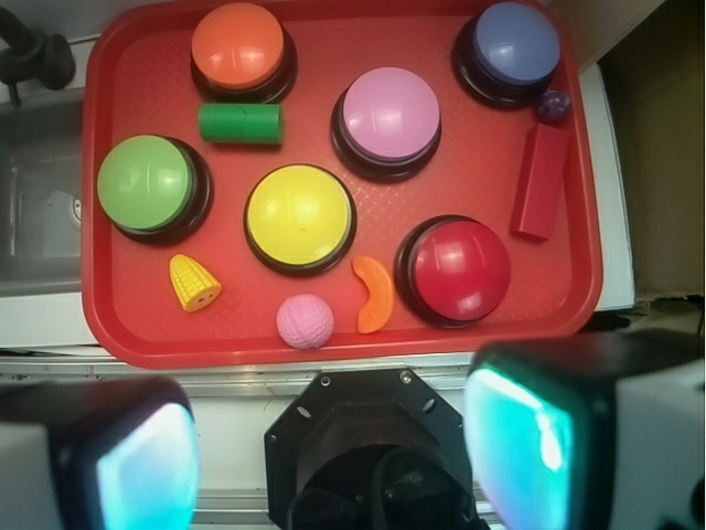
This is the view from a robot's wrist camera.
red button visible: Y
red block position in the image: (x=539, y=182)
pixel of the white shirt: not in this picture
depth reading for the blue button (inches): 11
